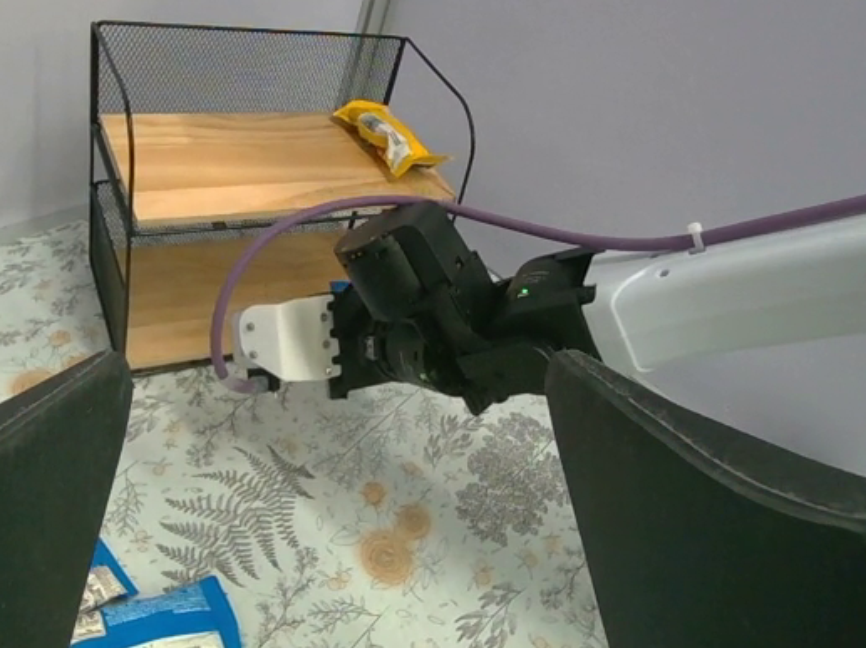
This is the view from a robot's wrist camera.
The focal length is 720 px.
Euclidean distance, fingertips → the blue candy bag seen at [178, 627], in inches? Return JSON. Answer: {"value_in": 15.2}
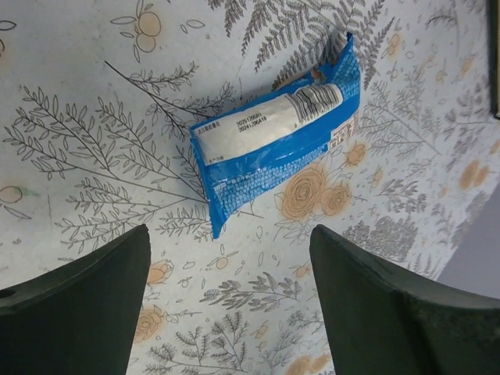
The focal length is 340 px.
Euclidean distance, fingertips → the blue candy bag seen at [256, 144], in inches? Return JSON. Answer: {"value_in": 2.0}
